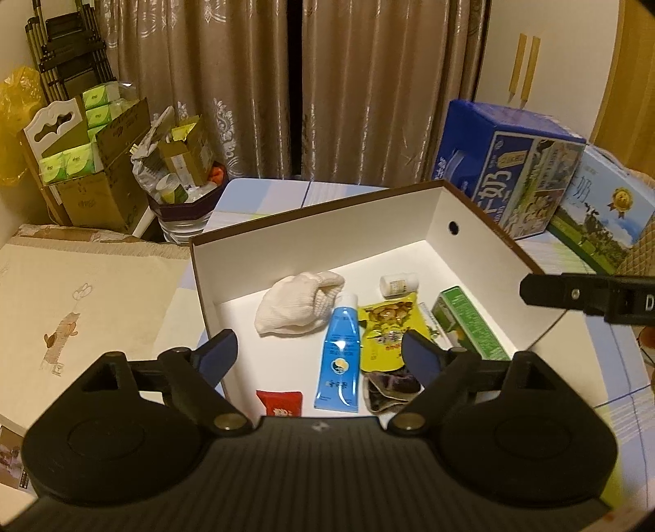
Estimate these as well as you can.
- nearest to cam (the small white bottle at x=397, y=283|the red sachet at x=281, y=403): The red sachet.
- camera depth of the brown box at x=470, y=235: 37.5 cm.
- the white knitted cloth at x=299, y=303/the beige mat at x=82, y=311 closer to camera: The white knitted cloth.
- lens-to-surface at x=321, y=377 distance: 30.8 cm.
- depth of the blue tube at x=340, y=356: 32.0 cm.
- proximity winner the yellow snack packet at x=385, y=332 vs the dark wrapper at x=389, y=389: The dark wrapper.
